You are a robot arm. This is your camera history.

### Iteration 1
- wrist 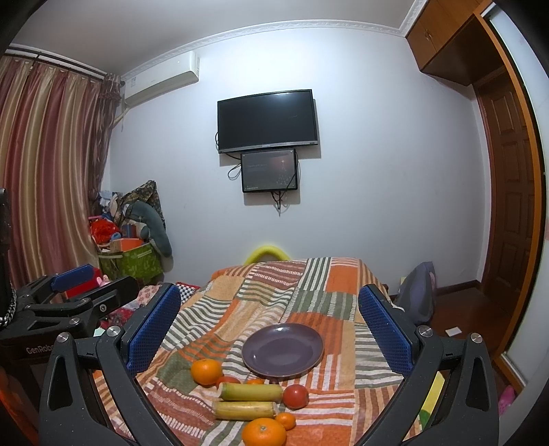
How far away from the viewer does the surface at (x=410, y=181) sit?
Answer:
Roughly 1.32 metres.
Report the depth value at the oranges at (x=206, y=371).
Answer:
It's 0.34 metres away.
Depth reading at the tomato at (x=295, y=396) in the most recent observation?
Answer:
About 0.27 metres.
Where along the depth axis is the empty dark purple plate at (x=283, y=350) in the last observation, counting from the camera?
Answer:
It's roughly 0.45 metres from the lens.

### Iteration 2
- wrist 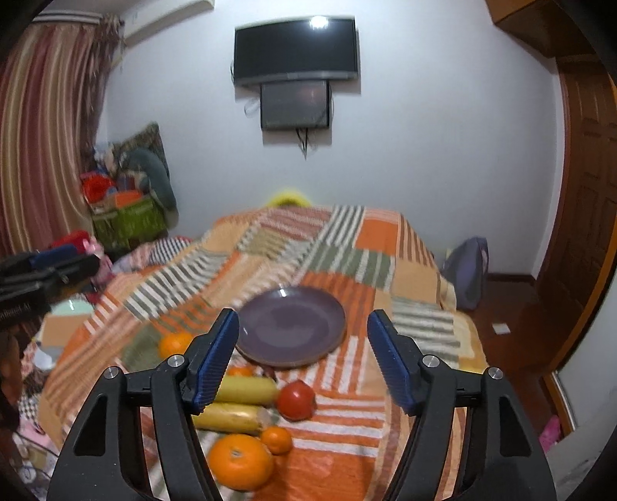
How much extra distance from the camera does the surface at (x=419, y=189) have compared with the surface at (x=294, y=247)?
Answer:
Close to 0.65 metres.
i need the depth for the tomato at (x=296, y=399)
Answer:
Estimated at 0.23 metres.
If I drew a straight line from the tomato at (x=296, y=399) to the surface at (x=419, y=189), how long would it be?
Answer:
It's about 1.40 metres.
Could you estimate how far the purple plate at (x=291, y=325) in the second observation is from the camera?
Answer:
About 0.39 metres from the camera.
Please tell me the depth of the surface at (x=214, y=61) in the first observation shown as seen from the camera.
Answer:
I'd estimate 1.42 metres.

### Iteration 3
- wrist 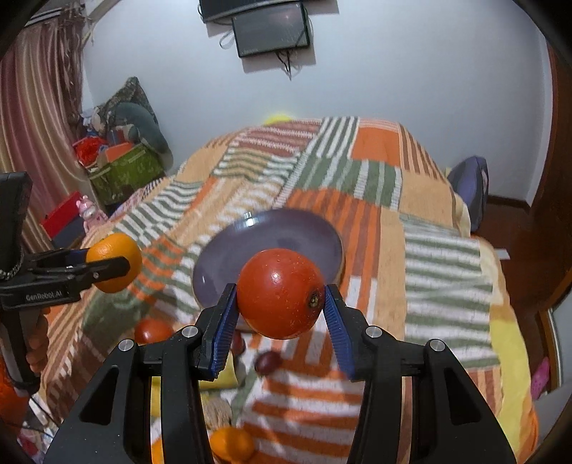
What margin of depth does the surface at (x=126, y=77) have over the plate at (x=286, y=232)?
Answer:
Looks like 0.73 metres.
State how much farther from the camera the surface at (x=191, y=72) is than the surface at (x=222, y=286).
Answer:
Around 0.77 metres, I think.
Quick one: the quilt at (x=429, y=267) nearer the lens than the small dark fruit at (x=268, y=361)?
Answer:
Nope

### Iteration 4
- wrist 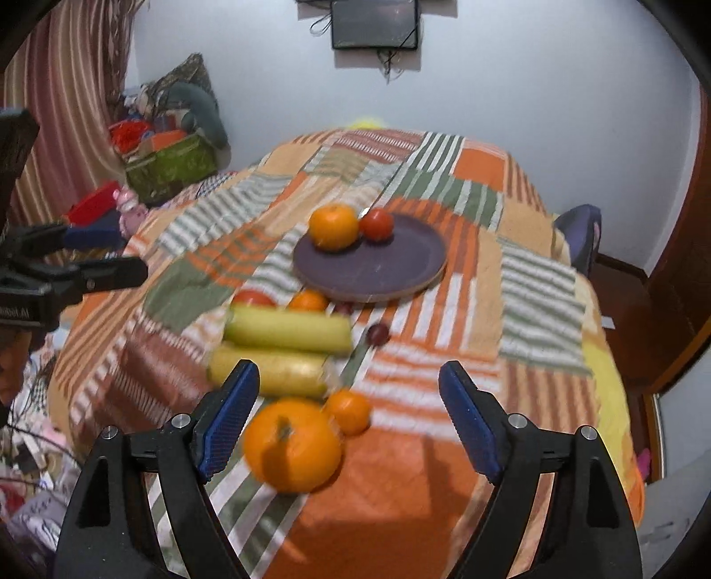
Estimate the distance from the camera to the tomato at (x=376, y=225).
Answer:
About 0.34 metres.
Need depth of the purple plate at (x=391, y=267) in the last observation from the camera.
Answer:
Around 0.33 metres.

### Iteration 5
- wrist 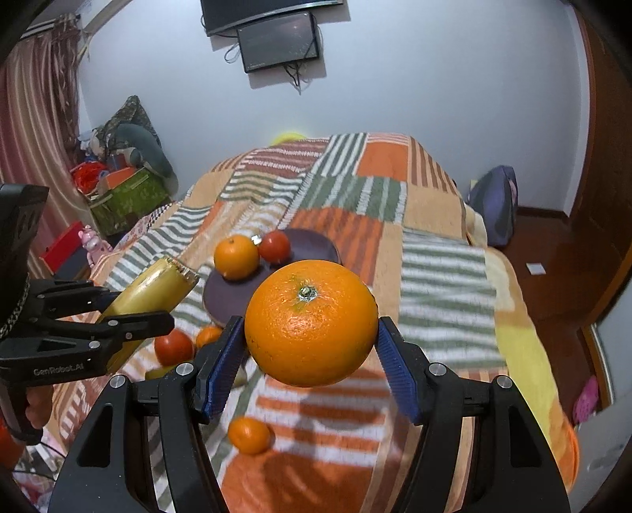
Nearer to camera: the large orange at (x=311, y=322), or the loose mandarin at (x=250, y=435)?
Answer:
The large orange is closest.

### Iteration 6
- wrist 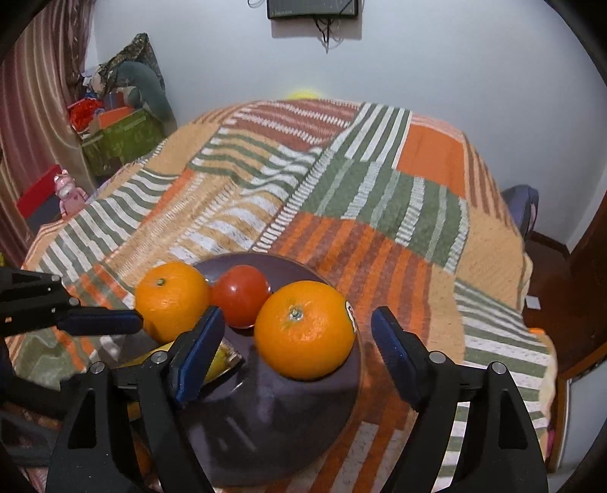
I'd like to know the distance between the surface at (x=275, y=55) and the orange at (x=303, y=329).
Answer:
Somewhere around 1.21 metres.
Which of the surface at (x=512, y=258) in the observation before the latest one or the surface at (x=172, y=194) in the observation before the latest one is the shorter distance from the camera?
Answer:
The surface at (x=512, y=258) in the observation before the latest one, by the look of it.
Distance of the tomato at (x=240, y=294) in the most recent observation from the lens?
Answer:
Roughly 0.15 metres from the viewpoint.
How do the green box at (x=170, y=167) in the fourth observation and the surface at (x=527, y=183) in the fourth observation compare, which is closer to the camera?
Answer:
The surface at (x=527, y=183) in the fourth observation is nearer.
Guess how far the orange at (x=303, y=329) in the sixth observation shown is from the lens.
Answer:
0.12 metres.
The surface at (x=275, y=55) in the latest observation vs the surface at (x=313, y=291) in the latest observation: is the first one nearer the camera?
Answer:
Nope
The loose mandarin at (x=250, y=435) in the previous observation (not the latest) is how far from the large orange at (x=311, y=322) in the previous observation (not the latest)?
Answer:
Estimated: 0.14 metres.
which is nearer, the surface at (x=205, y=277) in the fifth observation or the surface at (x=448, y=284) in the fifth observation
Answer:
It looks like the surface at (x=448, y=284) in the fifth observation is nearer.
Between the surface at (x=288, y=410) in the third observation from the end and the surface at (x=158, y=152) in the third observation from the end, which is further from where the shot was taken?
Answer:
The surface at (x=158, y=152) in the third observation from the end is farther.
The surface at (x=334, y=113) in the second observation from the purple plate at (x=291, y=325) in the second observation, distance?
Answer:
approx 1.23 metres
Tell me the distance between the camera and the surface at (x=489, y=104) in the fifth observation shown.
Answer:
0.86 metres, roughly.
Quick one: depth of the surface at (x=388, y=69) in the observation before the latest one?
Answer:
Approximately 0.89 metres.
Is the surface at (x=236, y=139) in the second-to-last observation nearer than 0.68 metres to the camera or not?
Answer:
Nope
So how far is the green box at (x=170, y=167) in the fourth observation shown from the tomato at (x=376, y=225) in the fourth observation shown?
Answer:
approx 1.41 metres
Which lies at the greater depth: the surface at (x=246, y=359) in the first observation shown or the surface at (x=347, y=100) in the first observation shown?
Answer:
That's the surface at (x=347, y=100) in the first observation shown.
